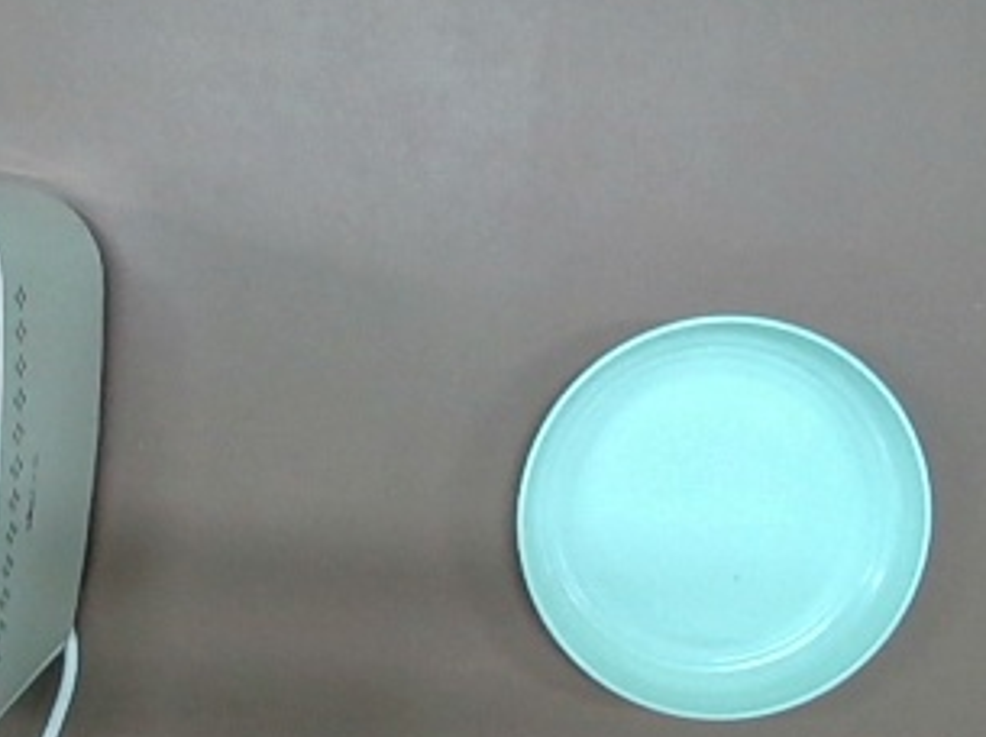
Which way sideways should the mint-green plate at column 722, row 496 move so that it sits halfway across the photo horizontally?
left
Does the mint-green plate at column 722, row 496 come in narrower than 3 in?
no
